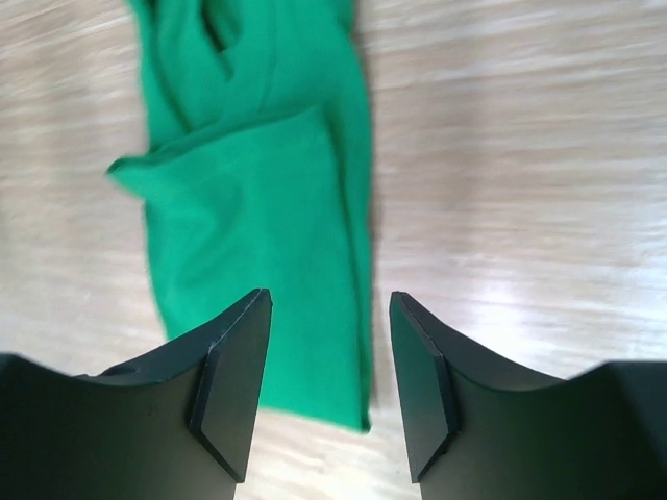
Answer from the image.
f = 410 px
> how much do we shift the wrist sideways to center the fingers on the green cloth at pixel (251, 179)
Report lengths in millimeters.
45 millimeters left
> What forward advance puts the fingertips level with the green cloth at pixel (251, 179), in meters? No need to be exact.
0.10 meters
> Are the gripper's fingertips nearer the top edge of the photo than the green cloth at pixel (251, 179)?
no
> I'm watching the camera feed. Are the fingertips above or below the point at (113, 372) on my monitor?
above
